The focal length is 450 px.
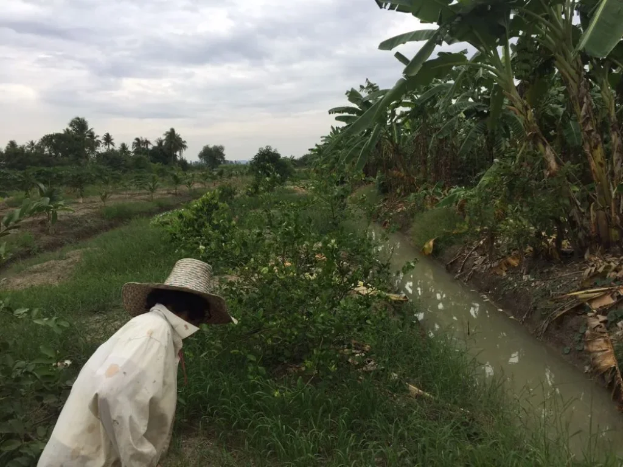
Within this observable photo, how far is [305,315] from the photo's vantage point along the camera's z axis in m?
2.83

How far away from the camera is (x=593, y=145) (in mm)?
4148

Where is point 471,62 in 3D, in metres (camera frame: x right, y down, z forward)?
(1.65, -1.76, 4.64)

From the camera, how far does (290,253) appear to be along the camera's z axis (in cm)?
307

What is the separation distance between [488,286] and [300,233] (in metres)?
3.40

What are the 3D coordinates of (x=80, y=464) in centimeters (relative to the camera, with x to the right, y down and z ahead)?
(-79, 79, 153)

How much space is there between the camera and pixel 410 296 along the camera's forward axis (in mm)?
5805

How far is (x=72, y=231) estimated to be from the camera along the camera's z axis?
11969 millimetres

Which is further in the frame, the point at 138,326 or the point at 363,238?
the point at 363,238

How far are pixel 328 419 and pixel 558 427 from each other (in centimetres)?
157

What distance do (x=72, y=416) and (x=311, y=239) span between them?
1.89 metres

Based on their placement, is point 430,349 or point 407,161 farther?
point 407,161

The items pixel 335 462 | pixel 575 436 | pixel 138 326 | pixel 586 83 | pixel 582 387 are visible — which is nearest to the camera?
pixel 138 326

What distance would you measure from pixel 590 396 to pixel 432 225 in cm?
449

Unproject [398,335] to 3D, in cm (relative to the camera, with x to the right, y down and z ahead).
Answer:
(72, 85, 375)

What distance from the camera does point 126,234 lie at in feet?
29.3

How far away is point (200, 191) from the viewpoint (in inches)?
829

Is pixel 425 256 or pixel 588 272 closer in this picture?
pixel 588 272

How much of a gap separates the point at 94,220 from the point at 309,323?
12.2 metres

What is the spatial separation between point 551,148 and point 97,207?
13923 mm

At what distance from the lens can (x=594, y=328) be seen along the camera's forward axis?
3.16 metres

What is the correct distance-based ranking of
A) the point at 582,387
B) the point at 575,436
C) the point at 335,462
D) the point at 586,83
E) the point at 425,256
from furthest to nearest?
the point at 425,256 → the point at 586,83 → the point at 582,387 → the point at 575,436 → the point at 335,462

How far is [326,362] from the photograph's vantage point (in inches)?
103
